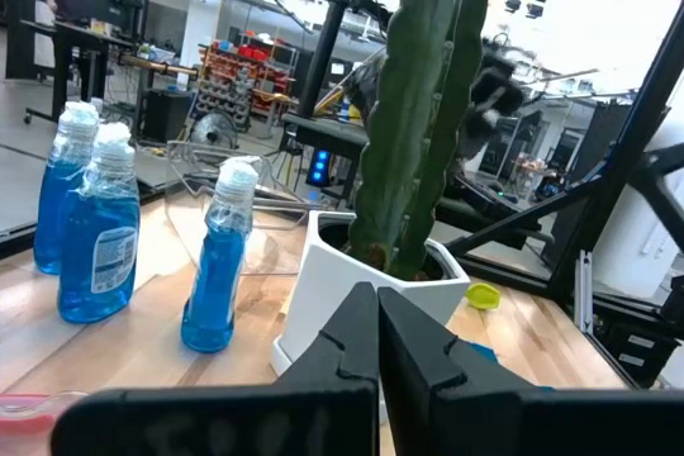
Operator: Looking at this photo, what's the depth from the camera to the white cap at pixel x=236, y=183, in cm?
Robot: The white cap at pixel x=236, y=183 is at a depth of 32.2 centimeters.
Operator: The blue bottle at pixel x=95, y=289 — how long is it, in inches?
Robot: Measured along its longest side, the blue bottle at pixel x=95, y=289 is about 6.8 inches.
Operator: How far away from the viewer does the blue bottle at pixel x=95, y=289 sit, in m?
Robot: The camera sees the blue bottle at pixel x=95, y=289 at a depth of 0.352 meters.
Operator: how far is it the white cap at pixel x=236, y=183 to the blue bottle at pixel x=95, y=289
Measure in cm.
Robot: Taking depth into account, the white cap at pixel x=236, y=183 and the blue bottle at pixel x=95, y=289 are 16.0 centimeters apart.
